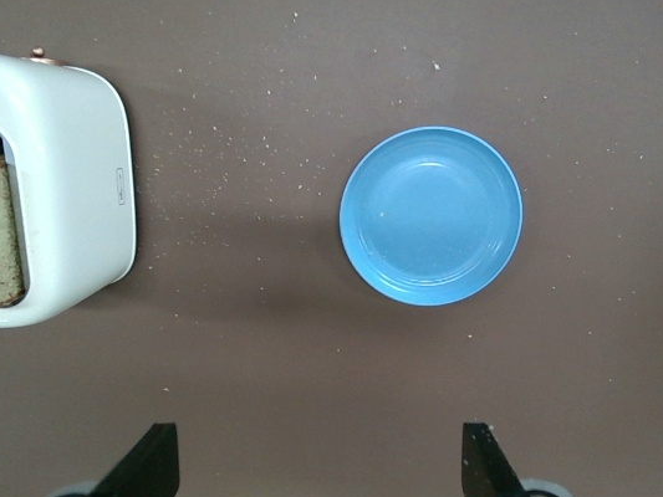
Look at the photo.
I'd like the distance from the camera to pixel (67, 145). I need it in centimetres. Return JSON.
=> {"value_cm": 40.9}
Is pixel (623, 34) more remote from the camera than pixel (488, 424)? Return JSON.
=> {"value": false}
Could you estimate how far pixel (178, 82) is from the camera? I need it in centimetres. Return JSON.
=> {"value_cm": 51.6}
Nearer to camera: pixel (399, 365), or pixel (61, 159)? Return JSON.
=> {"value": "pixel (61, 159)"}
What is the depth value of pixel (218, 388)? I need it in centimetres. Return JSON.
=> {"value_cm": 60.2}
